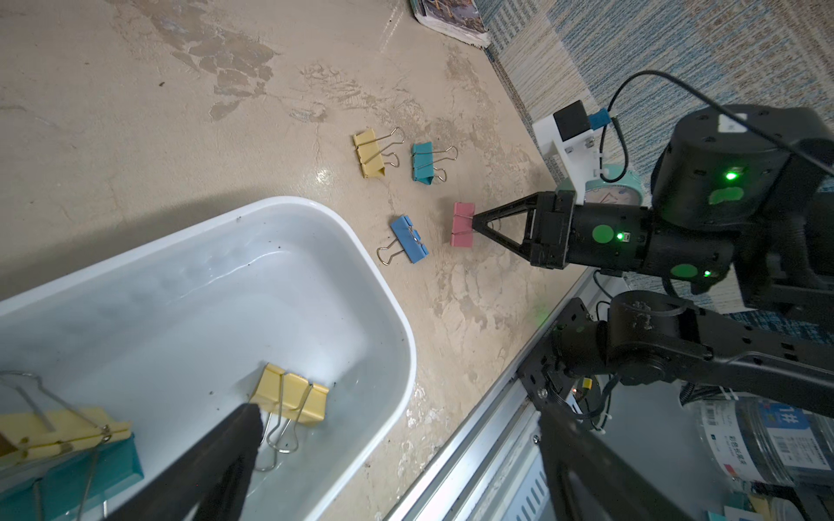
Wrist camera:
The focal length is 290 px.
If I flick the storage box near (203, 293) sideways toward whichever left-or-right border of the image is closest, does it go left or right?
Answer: left
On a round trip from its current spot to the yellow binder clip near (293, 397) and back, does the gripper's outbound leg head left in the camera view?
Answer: yes
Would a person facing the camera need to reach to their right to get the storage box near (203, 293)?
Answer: yes
